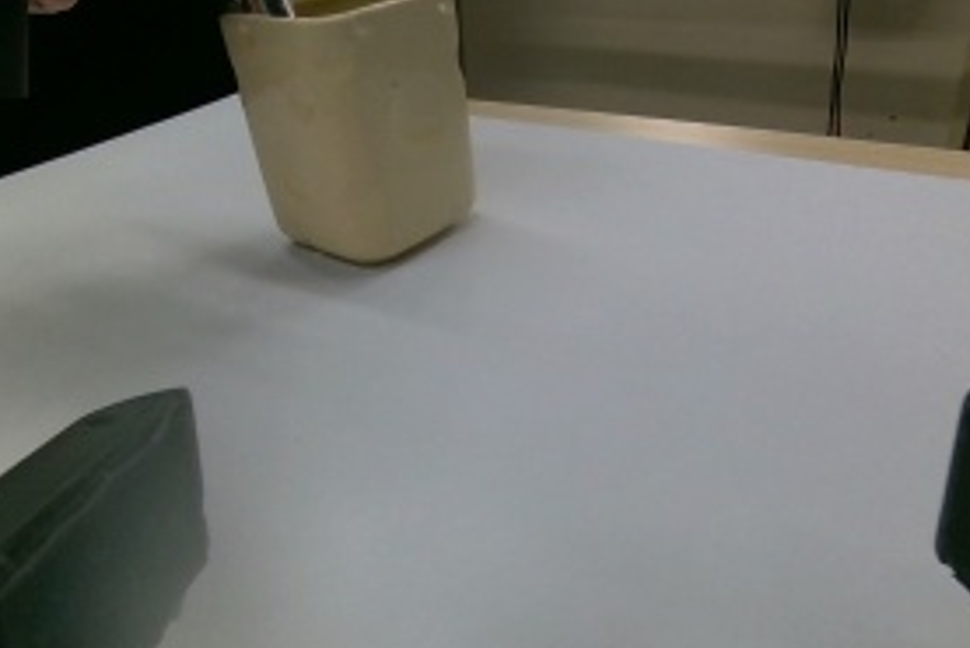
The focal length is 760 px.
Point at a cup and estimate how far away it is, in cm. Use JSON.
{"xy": [348, 68], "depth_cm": 29.7}
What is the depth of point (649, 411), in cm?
24.2
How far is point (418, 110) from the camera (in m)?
0.33
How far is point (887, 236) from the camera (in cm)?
32.2
